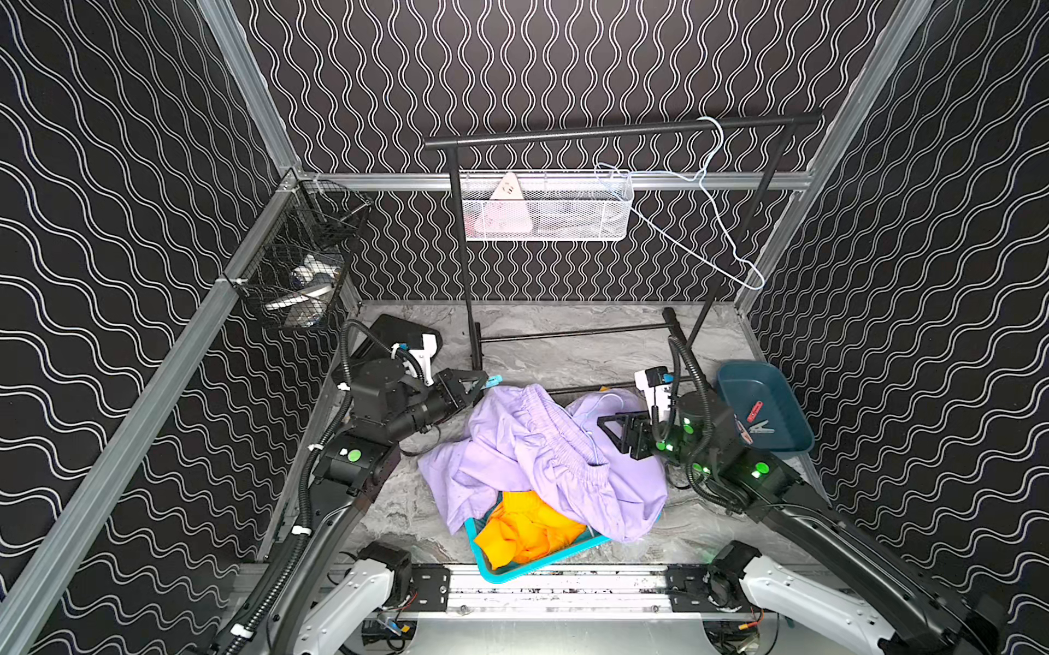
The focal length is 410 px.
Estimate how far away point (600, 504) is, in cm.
73.2
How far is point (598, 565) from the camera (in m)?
0.794
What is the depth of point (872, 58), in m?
0.765
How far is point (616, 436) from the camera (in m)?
0.689
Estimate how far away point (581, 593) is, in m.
0.772
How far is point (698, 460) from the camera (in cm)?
58.1
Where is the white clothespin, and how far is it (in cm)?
(759, 428), 95.9 cm
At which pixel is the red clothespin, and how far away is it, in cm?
(757, 406), 97.7 cm
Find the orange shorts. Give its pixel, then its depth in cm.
(522, 527), 78.5 cm
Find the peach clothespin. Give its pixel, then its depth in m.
(744, 434), 0.943 m
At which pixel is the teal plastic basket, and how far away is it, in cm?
(589, 543), 73.0 cm
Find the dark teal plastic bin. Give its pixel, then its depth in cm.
(743, 385), 105.4 cm
